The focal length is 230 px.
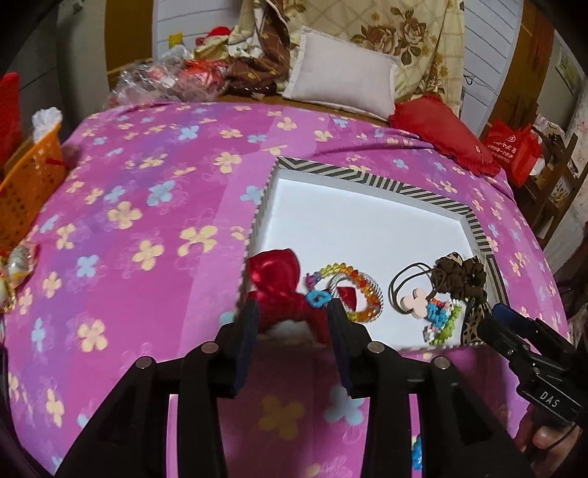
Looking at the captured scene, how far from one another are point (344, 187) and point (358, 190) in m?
0.021

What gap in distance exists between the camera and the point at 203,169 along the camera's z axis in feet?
0.965

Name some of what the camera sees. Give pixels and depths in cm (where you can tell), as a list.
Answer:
- striped-rim white tray (368,228): 27.0 cm
- brown scrunchie (463,276): 21.7 cm
- silver ring (380,295)
- orange basket (29,184)
- red cushion (441,132): 52.0 cm
- pink mouse-shaped hair tie (413,303)

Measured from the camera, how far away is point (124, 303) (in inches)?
6.75

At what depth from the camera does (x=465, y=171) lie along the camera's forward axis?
18.78 inches

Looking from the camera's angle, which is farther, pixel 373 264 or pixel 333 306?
pixel 373 264

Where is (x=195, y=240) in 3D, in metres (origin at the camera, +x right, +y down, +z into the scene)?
(-0.107, -0.007, 0.228)

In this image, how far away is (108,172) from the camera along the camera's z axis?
0.281 metres

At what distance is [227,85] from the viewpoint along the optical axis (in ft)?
1.998

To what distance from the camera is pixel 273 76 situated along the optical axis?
593 mm

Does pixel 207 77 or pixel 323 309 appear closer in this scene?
pixel 323 309

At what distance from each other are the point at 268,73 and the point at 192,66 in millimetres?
288

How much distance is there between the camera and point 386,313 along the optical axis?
20.5 cm

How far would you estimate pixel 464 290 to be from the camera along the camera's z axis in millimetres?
208

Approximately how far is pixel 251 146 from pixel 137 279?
279 millimetres

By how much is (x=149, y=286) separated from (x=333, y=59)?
2.867ft

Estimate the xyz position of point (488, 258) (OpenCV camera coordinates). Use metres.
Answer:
(0.286, 0.017, 0.242)

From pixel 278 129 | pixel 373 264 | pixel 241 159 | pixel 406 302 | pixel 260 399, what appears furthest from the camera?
pixel 278 129
